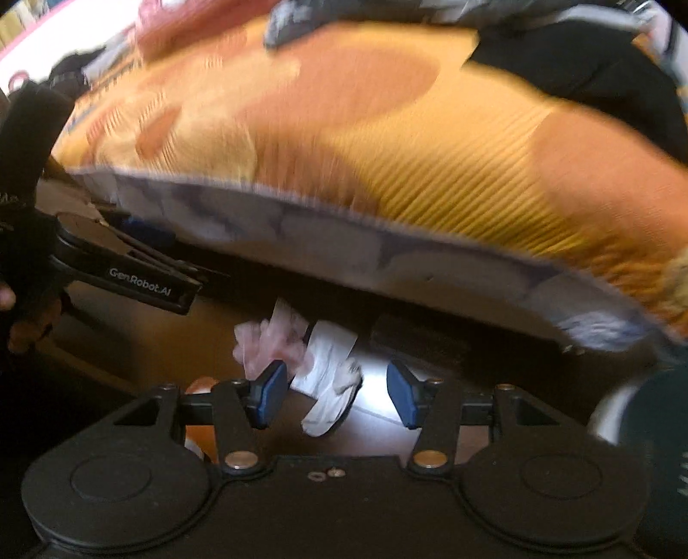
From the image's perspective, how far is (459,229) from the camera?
206 mm

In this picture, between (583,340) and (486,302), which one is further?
(486,302)

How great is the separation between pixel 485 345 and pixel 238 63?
540 millimetres

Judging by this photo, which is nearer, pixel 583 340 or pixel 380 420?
pixel 583 340

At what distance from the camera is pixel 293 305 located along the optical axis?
1.891 feet

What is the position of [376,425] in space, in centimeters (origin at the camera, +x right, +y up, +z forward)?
(5.8, -19.9, 45.3)

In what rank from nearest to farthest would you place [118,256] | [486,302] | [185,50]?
[118,256]
[486,302]
[185,50]

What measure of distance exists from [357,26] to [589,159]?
0.302 meters

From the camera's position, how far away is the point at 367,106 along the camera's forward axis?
0.672 feet

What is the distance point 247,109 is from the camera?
236 mm

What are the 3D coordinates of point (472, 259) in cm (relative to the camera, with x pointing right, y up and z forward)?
(10.3, 2.6, 23.1)

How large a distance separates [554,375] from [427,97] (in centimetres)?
47.1

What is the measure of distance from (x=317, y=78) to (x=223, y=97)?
0.100 metres

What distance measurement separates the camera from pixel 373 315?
0.531 meters

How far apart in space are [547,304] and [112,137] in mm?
533

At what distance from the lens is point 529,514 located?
0.121ft

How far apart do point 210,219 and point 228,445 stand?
1.058ft

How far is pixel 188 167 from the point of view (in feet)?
0.881

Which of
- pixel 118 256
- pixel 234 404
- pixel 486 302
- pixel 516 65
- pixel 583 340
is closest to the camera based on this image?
pixel 234 404

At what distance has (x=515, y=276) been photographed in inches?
9.07

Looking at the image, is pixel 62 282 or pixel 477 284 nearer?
pixel 62 282

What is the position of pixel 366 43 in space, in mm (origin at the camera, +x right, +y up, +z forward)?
(28, 253, 251)

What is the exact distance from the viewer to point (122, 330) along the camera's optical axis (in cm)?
64.1
